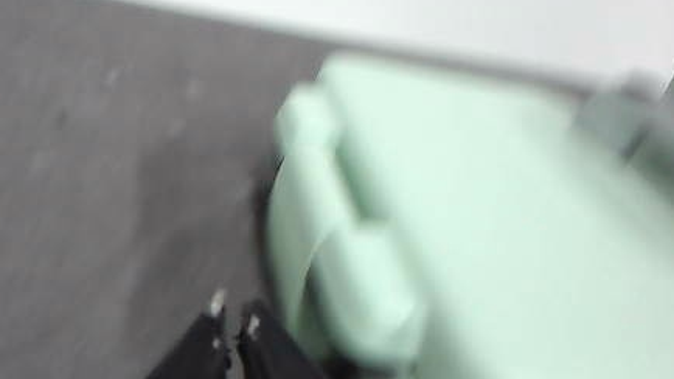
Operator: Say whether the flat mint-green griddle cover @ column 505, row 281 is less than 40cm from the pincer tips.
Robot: Yes
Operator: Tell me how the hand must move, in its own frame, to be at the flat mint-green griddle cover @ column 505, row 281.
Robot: Right: 9.4cm, down: 5.8cm, forward: 11.4cm
